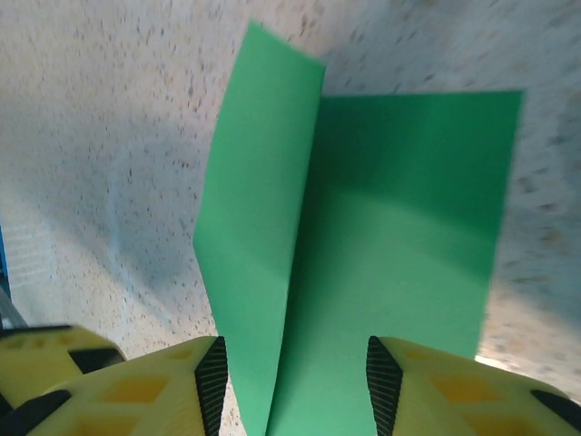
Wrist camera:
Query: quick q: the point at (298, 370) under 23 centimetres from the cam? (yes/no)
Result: yes
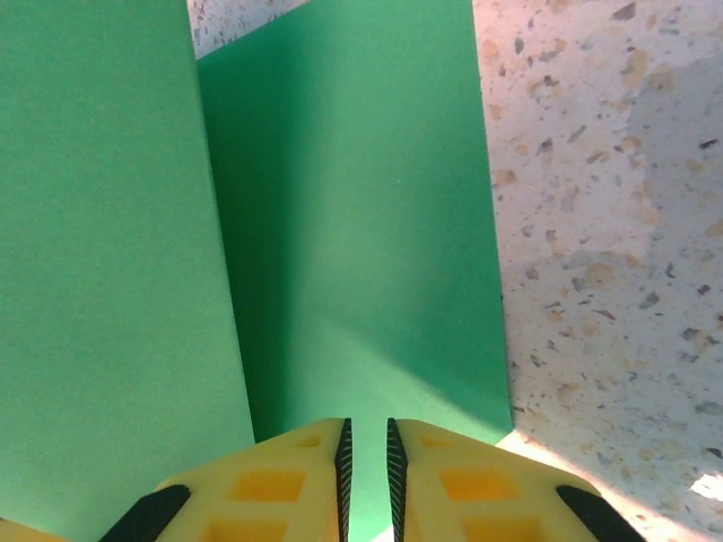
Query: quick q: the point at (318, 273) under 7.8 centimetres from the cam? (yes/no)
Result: no
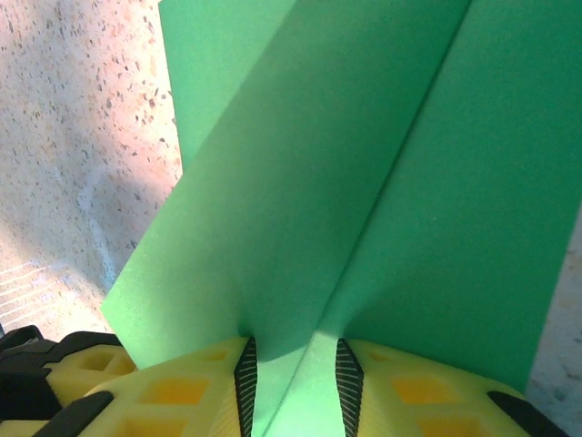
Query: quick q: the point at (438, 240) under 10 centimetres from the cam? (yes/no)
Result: yes
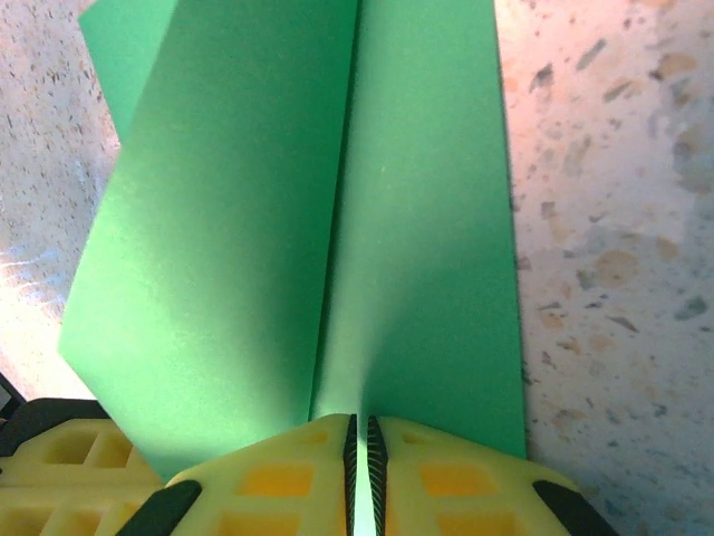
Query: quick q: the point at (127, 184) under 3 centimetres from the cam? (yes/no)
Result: no
